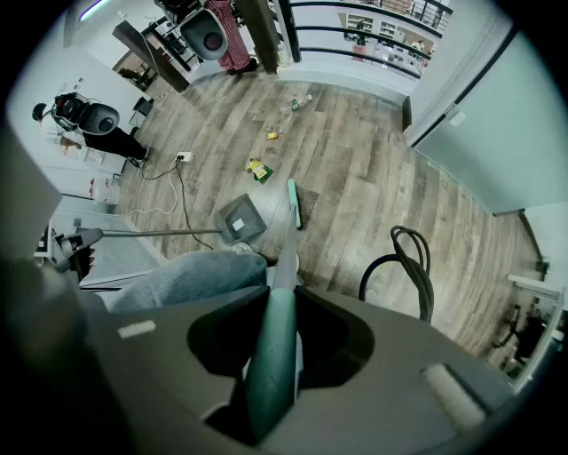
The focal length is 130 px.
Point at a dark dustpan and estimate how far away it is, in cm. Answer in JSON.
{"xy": [240, 221], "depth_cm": 74.4}
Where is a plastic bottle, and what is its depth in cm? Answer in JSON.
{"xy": [295, 105], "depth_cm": 68.2}
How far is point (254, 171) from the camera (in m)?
0.745
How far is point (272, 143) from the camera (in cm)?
75.0
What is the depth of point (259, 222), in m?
0.729
